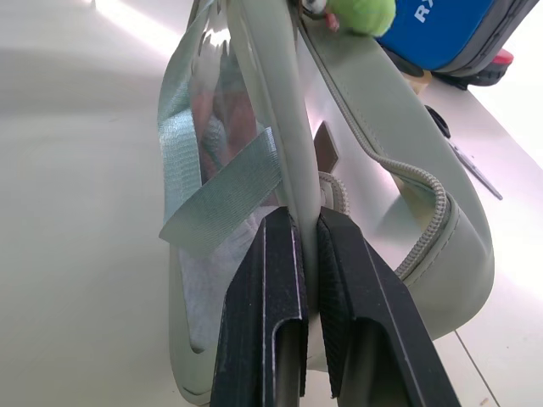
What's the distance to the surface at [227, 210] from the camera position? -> 12.5 cm
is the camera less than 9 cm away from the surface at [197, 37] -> no
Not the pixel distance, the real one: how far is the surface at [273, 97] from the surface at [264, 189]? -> 2.9 cm
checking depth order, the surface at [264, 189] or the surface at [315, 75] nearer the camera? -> the surface at [264, 189]
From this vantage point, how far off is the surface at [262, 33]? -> 11.6 cm
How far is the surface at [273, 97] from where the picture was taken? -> 10.3 cm
